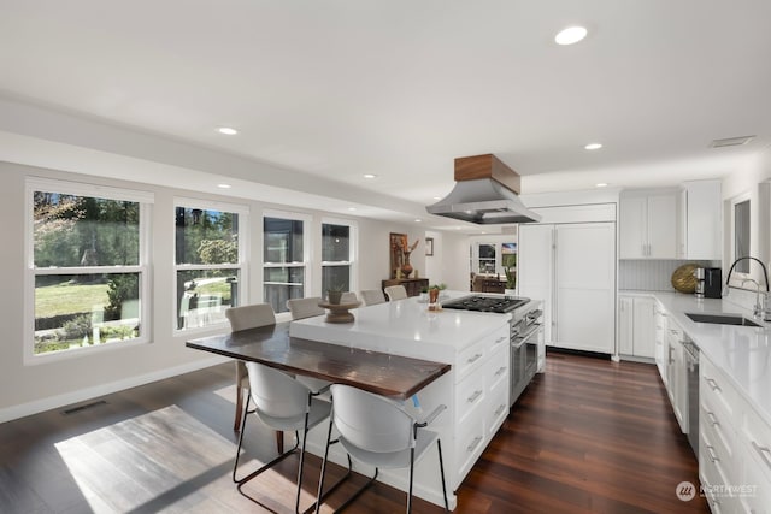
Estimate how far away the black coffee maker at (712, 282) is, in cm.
428.1
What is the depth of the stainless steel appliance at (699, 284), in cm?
438.3
